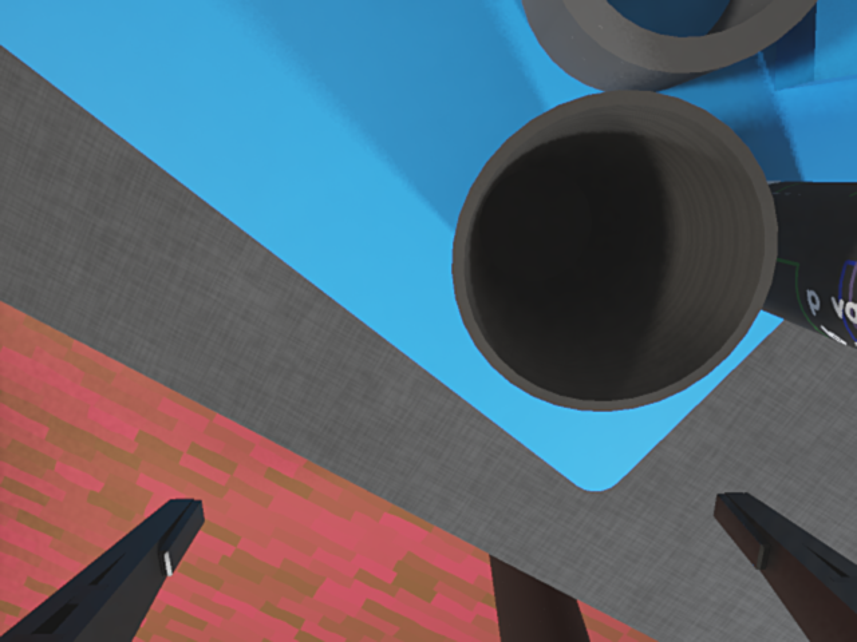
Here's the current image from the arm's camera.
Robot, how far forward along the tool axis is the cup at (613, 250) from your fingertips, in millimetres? around 121 millimetres
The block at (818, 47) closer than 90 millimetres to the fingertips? no
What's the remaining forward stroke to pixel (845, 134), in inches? around 6 inches
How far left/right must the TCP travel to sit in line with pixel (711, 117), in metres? right 0.06 metres
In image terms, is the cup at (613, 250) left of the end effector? no
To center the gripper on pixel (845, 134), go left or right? right
